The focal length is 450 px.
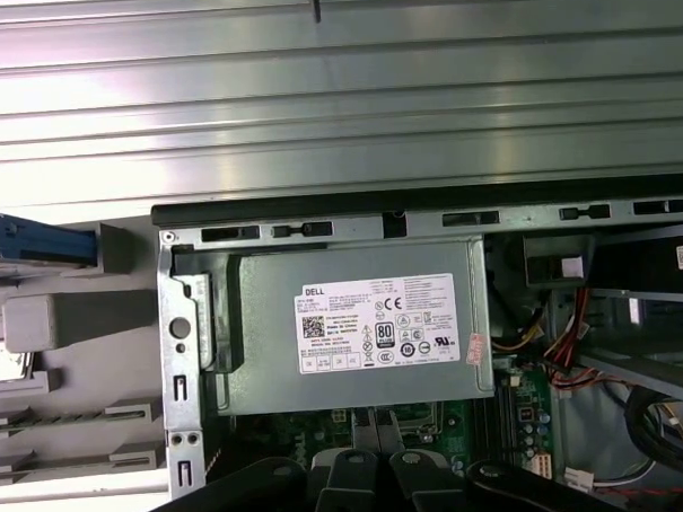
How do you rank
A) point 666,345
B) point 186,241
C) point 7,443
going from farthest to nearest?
point 7,443 → point 666,345 → point 186,241

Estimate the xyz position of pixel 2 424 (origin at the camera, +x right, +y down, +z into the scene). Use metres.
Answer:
(-0.262, 0.130, 0.339)

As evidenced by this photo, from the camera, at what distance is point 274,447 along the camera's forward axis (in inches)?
13.66

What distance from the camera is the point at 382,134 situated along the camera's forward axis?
383mm

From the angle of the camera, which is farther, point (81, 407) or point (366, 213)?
point (81, 407)

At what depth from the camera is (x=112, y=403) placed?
36.2cm

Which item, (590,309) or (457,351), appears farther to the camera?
(590,309)

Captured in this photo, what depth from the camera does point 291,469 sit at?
10.0 cm

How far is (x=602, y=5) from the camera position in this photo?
390 millimetres

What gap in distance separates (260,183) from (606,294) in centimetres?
27.5

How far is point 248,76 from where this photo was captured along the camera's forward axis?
38.3 cm

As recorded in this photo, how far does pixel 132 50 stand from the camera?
38.3 cm

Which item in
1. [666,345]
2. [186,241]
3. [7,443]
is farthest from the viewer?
[7,443]

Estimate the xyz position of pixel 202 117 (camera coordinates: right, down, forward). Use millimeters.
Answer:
(-119, -118, 381)

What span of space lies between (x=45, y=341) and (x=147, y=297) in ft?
0.45

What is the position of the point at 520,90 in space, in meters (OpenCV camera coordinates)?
(0.156, -0.144, 0.386)

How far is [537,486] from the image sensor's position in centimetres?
9.2

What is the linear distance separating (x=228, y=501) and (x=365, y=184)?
0.32 m

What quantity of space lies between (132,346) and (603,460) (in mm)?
401

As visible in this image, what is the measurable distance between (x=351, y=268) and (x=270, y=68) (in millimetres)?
247

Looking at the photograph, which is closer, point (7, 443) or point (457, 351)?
point (457, 351)

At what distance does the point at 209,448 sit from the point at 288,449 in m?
0.16

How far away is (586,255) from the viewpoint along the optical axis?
0.22 m
